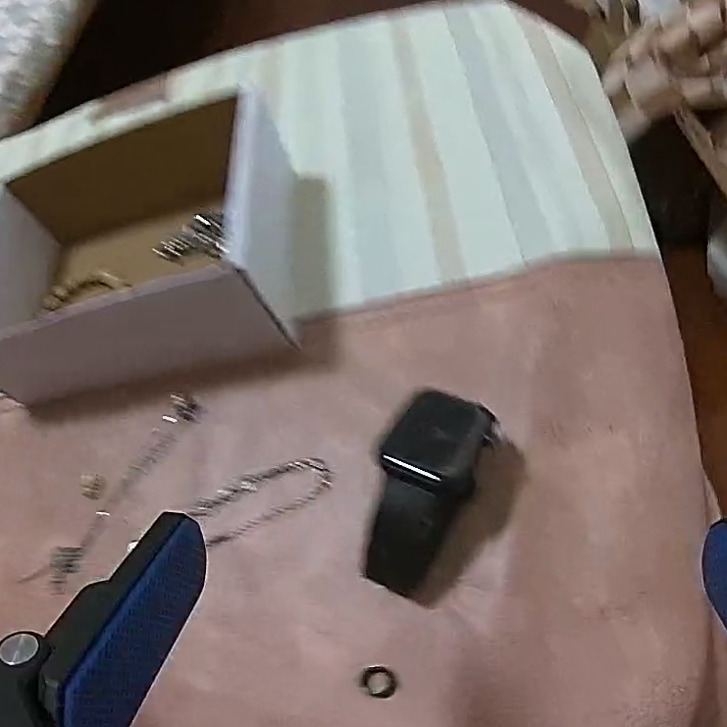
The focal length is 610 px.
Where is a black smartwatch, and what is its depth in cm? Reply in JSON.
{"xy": [433, 448], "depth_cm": 20.3}
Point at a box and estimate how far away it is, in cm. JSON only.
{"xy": [94, 209], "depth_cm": 32.1}
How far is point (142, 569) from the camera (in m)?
0.081
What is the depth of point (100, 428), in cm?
27.5
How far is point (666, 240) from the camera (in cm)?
79.1
